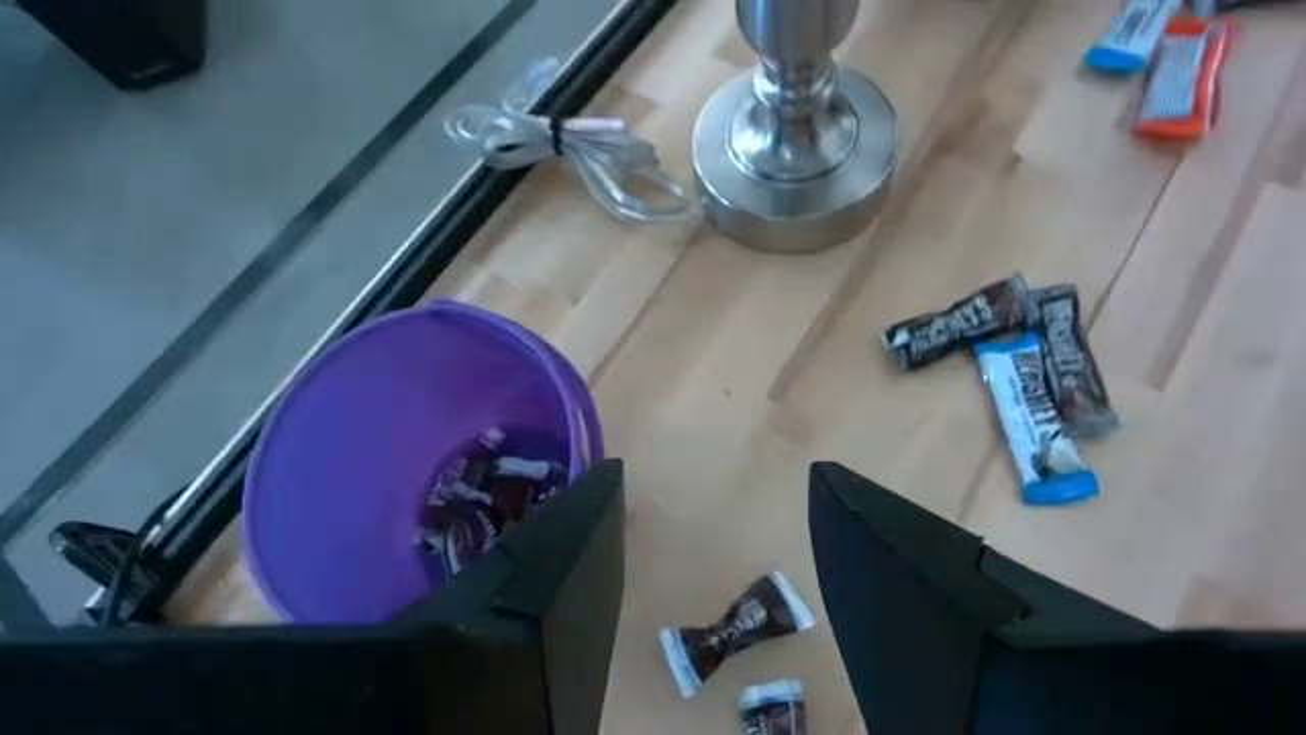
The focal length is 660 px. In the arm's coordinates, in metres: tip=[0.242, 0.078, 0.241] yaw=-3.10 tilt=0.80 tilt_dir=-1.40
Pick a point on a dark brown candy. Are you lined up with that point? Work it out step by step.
Dark brown candy: pixel (733, 627)
Where the gripper would land if lowered vertically: (745, 617)
Offset right in the image ≈ -0.005 m
Offset up in the image ≈ -0.005 m
Image right, in the arm's axes = (cos(yaw), sin(yaw)) = (cos(-3.10), sin(-3.10)) = (-0.999, -0.042)
Image up, in the arm's axes = (-sin(yaw), cos(yaw)) = (0.042, -0.999)
Move = offset right × image right + offset up × image up = -0.005 × (-0.999, -0.042) + (-0.005) × (0.042, -0.999) = (0.005, 0.005) m
New position = tip + move = (0.242, 0.078) + (0.005, 0.005) = (0.247, 0.083) m
Distance to move = √(0.005² + 0.005²) = 0.007 m
Lined up (within 0.02 m)? 0.007 < 0.02, so yes
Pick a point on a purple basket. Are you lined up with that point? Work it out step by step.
Purple basket: pixel (337, 480)
Where the gripper would land if lowered vertically: (745, 617)
Offset right in the image ≈ -0.193 m
Offset up in the image ≈ 0.061 m
Image right, in the arm's axes = (cos(yaw), sin(yaw)) = (cos(-3.10), sin(-3.10)) = (-0.999, -0.042)
Image up, in the arm's axes = (-sin(yaw), cos(yaw)) = (0.042, -0.999)
Move = offset right × image right + offset up × image up = -0.193 × (-0.999, -0.042) + 0.061 × (0.042, -0.999) = (0.195, -0.053) m
New position = tip + move = (0.242, 0.078) + (0.195, -0.053) = (0.437, 0.025) m
Distance to move = √(0.195² + (-0.053)²) = 0.202 m
Lined up (within 0.02 m)? 0.202 ≥ 0.02, so no
